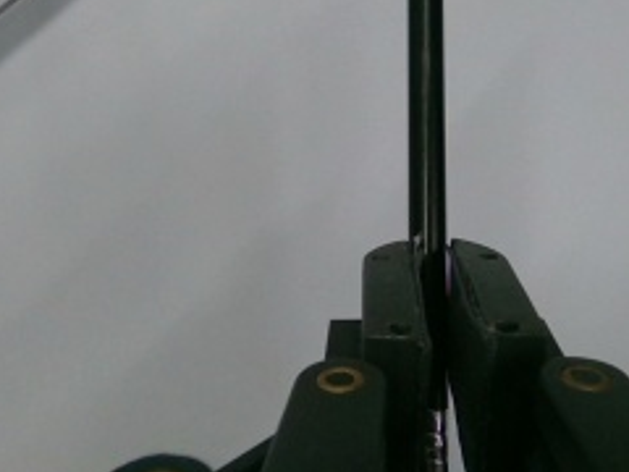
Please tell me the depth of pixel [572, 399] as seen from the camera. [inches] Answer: 2.5in
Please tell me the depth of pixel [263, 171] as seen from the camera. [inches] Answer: 7.2in
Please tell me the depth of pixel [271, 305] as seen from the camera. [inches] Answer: 6.6in
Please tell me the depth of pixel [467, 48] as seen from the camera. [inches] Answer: 7.6in
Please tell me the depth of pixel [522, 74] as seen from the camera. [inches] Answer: 7.4in
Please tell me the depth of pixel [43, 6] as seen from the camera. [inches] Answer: 8.6in
